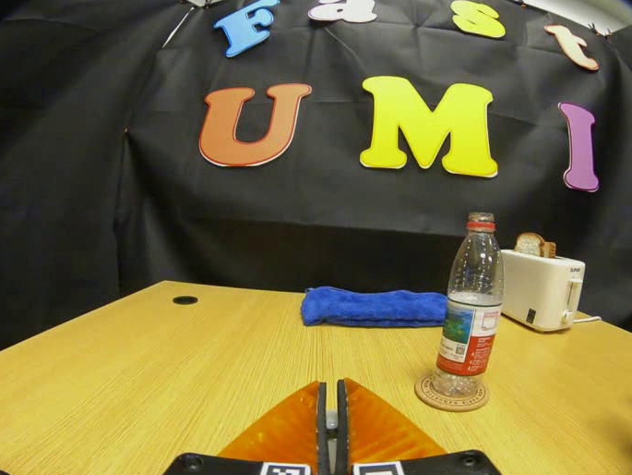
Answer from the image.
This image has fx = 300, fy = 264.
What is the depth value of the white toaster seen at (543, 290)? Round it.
Roughly 41 centimetres.
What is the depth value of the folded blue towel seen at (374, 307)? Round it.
Roughly 50 centimetres.
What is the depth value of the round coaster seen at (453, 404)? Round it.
Roughly 22 centimetres.
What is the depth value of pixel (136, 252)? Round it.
Roughly 74 centimetres.
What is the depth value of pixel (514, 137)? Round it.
Roughly 59 centimetres.
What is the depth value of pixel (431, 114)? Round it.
Roughly 63 centimetres.
